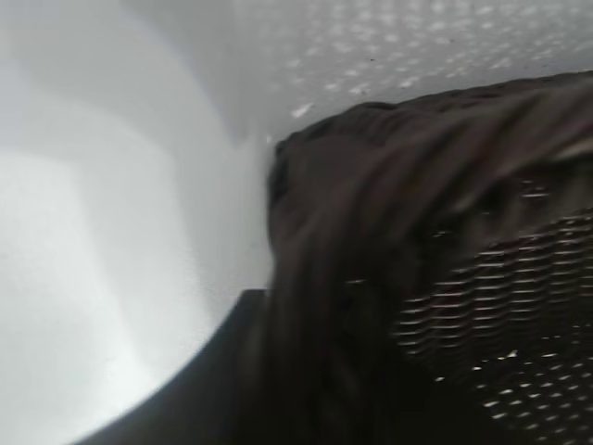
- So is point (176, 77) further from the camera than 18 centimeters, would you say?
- No.
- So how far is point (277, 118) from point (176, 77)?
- 3.2 centimeters.
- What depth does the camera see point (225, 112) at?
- 14.3 centimeters.
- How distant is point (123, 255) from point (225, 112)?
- 5.5 centimeters.
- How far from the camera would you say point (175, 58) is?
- 13.3 centimeters.
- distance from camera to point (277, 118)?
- 14.9 centimeters.
